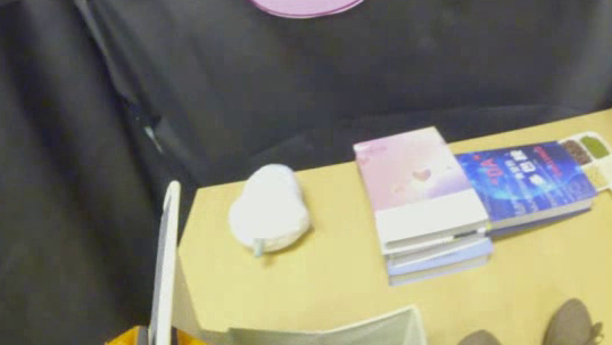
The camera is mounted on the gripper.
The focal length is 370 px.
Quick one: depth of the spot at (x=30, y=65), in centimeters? About 50.0 centimeters.
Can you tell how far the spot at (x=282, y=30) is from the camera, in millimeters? Estimated at 773 millimeters.
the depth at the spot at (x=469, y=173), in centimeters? The spot at (x=469, y=173) sits about 62.6 centimeters away.
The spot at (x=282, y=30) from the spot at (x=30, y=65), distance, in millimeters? Roughly 526 millimeters.
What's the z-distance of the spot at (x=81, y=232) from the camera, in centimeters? Close to 56.5 centimeters.
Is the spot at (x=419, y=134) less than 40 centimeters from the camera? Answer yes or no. No
